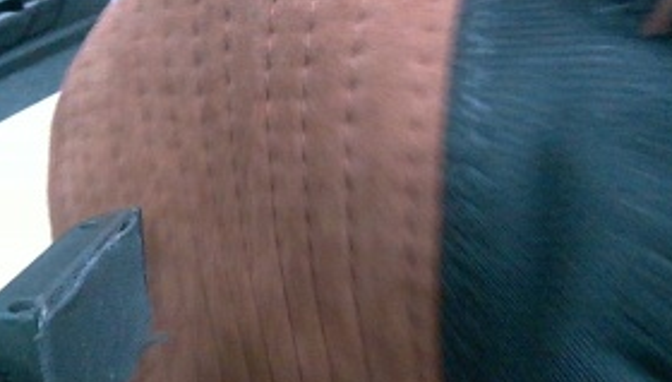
The z-distance from the camera to the point at (637, 308) is 7.4cm.
The z-distance from the camera to the point at (666, 325) is 7.3cm.
The z-distance from the camera to the point at (58, 42) is 177.3cm.
